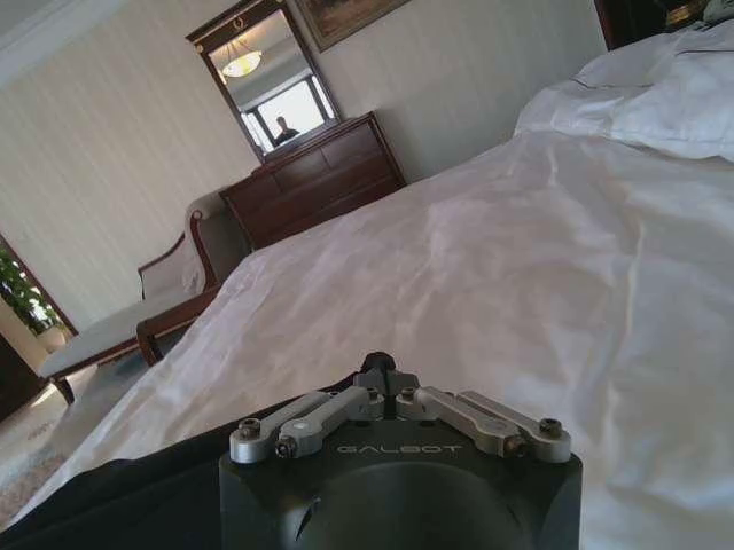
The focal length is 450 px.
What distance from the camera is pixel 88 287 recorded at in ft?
12.868

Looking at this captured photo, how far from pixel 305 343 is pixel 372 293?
0.438 feet

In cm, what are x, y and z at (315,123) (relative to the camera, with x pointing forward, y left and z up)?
(326.6, 33.2, 113.6)

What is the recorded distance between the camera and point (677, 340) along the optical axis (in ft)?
1.173

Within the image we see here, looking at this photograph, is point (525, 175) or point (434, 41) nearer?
point (525, 175)

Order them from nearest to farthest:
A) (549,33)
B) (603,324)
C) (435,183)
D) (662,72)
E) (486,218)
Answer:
1. (603,324)
2. (486,218)
3. (662,72)
4. (435,183)
5. (549,33)

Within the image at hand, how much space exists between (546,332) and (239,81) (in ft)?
10.783

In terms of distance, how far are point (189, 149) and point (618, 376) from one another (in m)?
3.602

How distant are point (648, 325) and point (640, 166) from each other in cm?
40.0

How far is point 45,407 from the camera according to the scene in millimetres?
3753

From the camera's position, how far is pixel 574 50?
300.8 centimetres

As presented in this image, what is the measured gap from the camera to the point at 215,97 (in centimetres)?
328.3

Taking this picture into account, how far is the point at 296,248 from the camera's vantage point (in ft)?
4.315

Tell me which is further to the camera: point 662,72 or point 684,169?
point 662,72

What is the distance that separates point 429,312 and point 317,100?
9.743ft

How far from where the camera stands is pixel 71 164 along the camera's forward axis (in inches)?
139.22

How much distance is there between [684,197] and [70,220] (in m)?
4.260

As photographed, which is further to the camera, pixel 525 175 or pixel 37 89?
pixel 37 89

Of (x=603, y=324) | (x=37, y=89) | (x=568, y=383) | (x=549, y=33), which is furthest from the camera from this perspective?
(x=37, y=89)

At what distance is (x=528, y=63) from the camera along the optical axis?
3.058 meters

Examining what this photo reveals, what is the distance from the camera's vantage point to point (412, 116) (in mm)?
3237

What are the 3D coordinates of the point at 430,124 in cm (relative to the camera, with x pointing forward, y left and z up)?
(324.8, -50.0, 112.2)

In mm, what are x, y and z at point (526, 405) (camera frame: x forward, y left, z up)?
(377, -139, -106)
